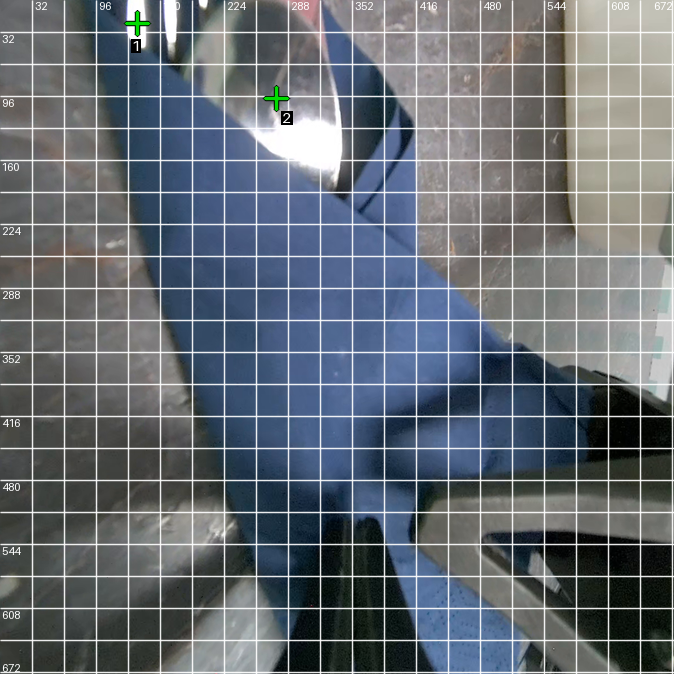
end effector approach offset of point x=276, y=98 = 2.2 cm
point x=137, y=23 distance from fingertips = 10.8 cm
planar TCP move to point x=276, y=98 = left 1.3 cm / up 9.2 cm
